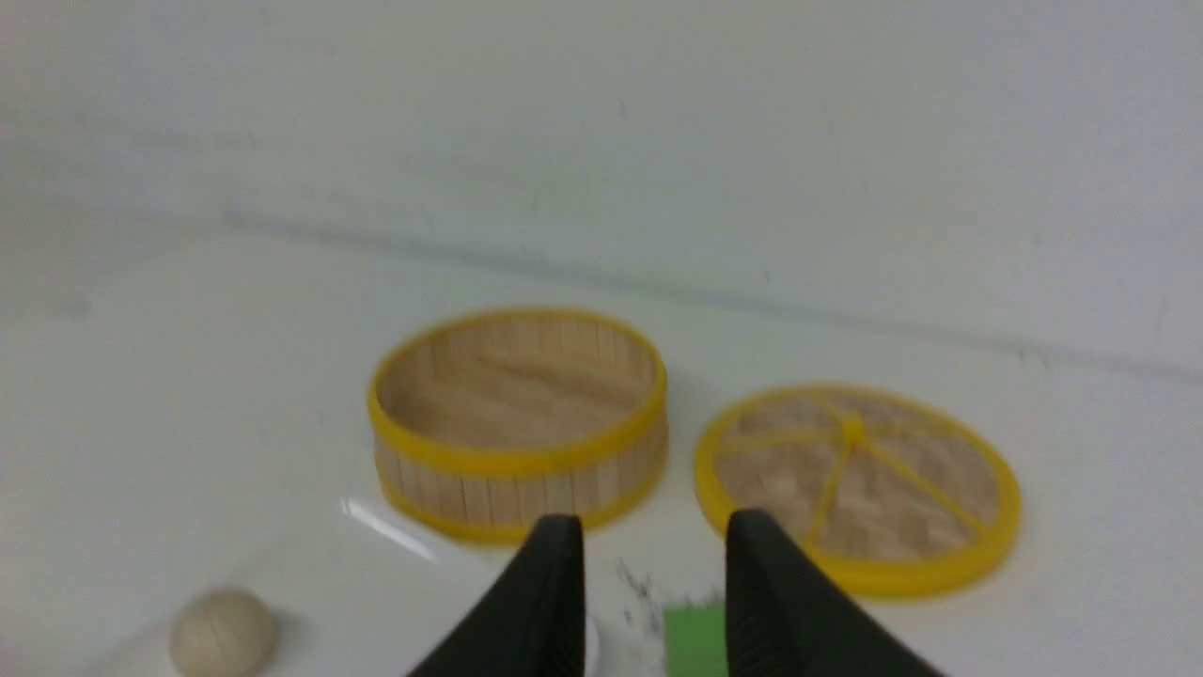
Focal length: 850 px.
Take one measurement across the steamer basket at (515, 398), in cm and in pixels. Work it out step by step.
Real size ≈ 20.1 cm
Edges: (376, 443), (664, 406)
Size in the image = √((664 − 376)² + (443 − 406)²) = 290 px
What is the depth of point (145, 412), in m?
0.722
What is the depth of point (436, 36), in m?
0.865
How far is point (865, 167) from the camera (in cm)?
77.1
